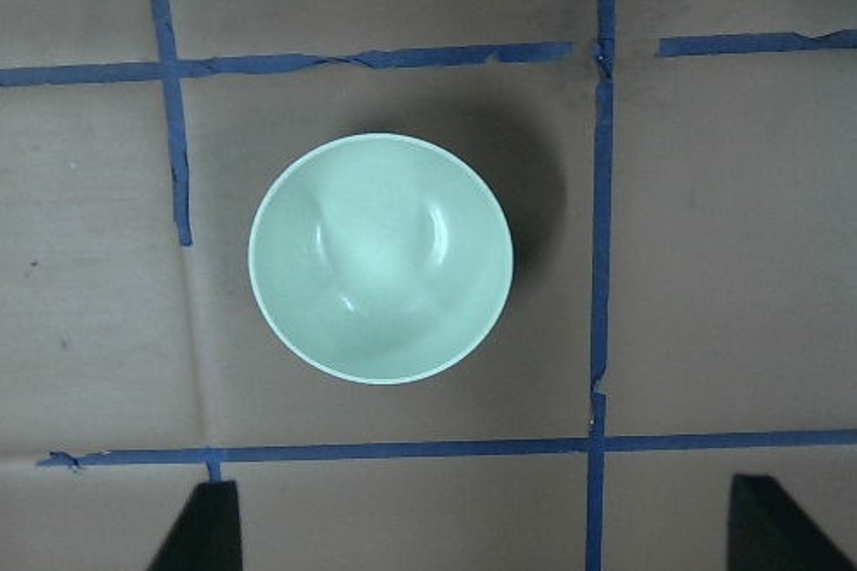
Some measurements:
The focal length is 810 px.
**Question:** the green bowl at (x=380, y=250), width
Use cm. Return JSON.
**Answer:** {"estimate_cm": 13.3}

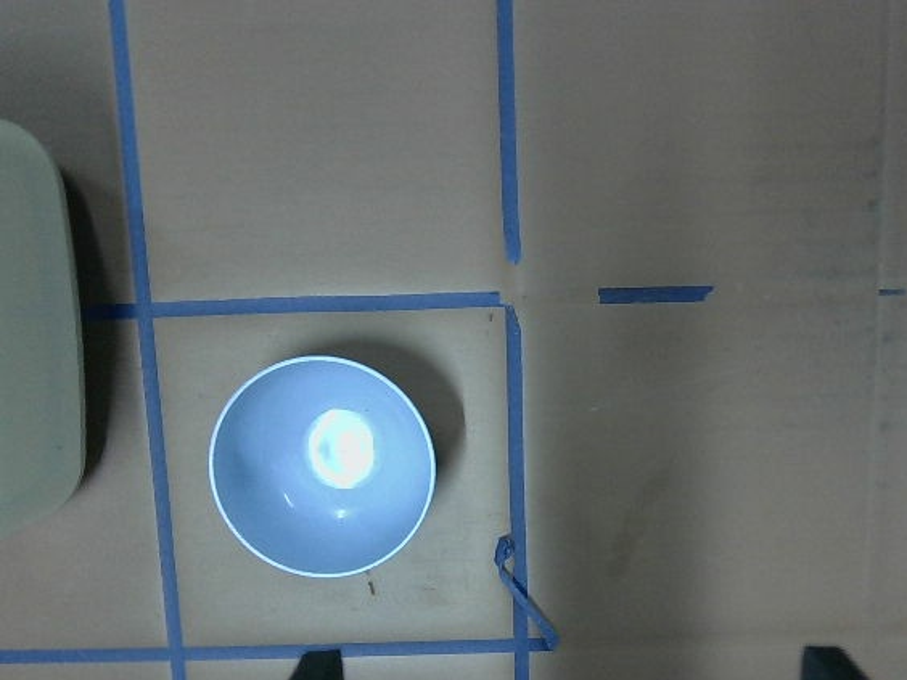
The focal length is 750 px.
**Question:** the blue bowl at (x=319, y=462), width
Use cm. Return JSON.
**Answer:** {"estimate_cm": 13.5}

